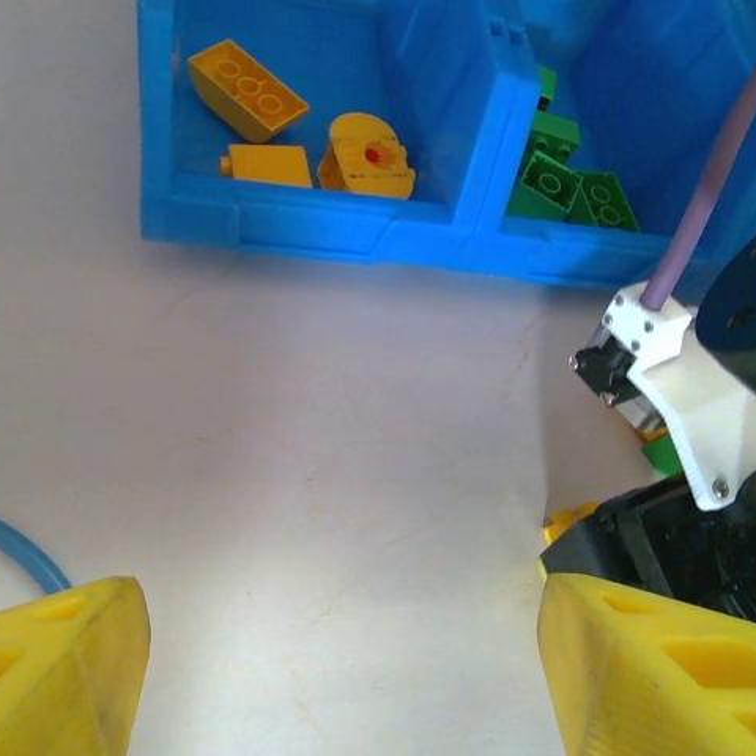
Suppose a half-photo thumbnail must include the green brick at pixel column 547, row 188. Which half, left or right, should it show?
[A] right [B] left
[A] right
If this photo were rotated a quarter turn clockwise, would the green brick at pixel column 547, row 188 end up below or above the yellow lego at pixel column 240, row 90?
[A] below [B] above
[A] below
